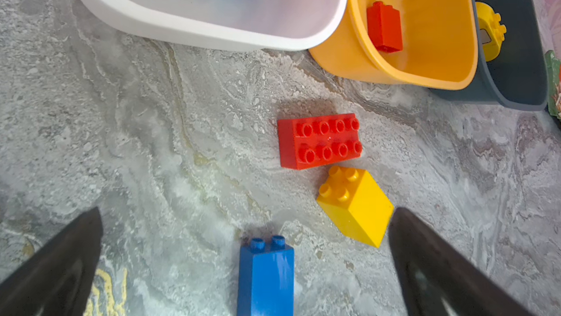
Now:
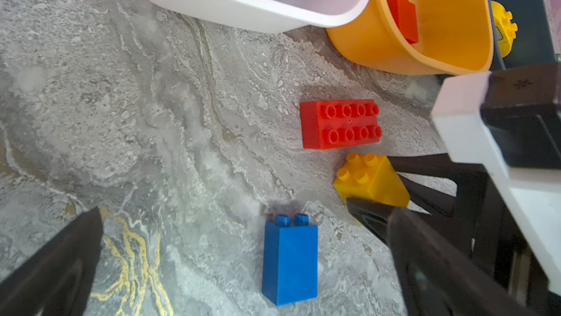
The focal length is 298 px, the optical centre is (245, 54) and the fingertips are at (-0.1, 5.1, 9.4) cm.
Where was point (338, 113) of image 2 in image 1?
[315, 131]
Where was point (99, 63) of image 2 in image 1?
[59, 94]
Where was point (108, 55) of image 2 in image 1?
[68, 86]
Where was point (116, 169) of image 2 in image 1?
[78, 204]
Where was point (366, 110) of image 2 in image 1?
[345, 126]
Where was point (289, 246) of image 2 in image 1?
[263, 272]
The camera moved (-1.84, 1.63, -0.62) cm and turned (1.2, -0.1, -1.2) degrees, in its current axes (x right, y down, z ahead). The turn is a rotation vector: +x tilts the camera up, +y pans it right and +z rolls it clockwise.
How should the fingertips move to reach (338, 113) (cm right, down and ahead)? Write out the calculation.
Same point in image 1: (315, 131)
Lens distortion: small
With the camera's turn undone = (315, 131) rotated by (-1.2, 0.1, 1.2) degrees = (314, 139)
Shift in y = 139 - 113 = 26 px
Pixels from centre = 139 - 54 = 85 px
Depth = (focal length · move down - pixels from centre · move ahead) / shift = (298 · 1.63 - 85 · (-0.62)) / 26 = (485.74 - (-52.7)) / 26 = 538.44 / 26 = 20.7 cm
Right of the camera ≈ 6.4 cm
Down from the camera ≈ 3.8 cm
Offset = (right, down, depth) - fingertips = (6.4, 3.8, 20.7) - (-0.1, 5.1, 9.4) = (6.5, -1.3, 11.3) cm
Between the fingers? no
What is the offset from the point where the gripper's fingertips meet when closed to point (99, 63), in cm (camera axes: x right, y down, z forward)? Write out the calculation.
Same point in image 1: (59, 94)
Lens distortion: small
With the camera's turn undone = (59, 94) rotated by (-1.2, 0.1, 1.2) degrees = (58, 96)
Shift in x = 58 - 99 = -41 px
Pixels from centre = 58 - 245 = -187 px
Depth = (focal length · move right - pixels from centre · move ahead) / shift = (298 · (-1.84) - (-187) · (-0.62)) / (-41) = (-548.32 - 115.94) / (-41) = -664.26 / (-41) = 16.2 cm
Right of the camera = (x - centre x) · depth / focal length = (99 - 245) · 16.2 / 298 = -7.9 cm
Down from the camera = (y - centre y) · depth / focal length = (63 - 54) · 16.2 / 298 = 0.5 cm
Offset = (right, down, depth) - fingertips = (-7.9, 0.5, 16.2) - (-0.1, 5.1, 9.4) = (-7.8, -4.6, 6.8) cm
Between the fingers? no
